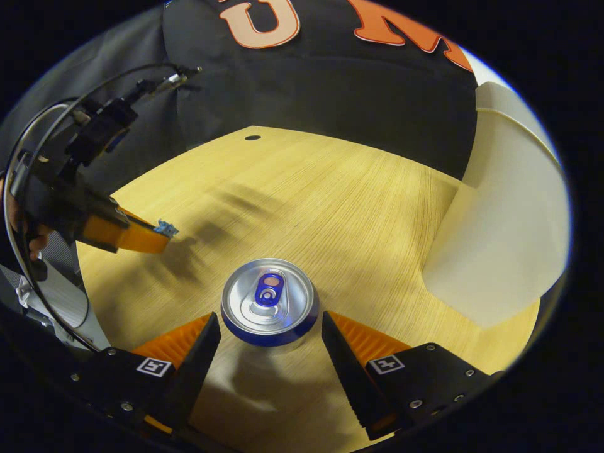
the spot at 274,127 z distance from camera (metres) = 0.624
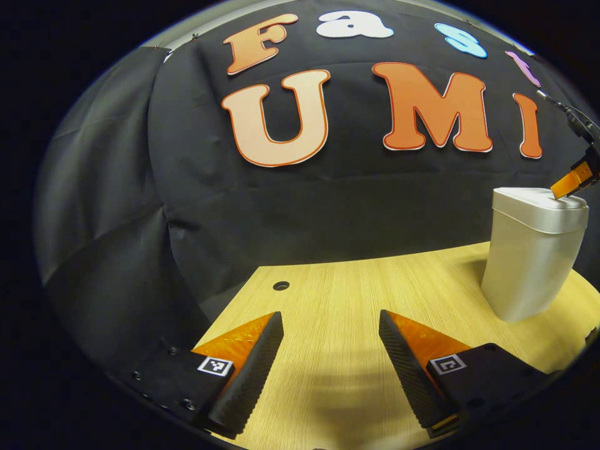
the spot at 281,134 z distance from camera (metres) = 0.520
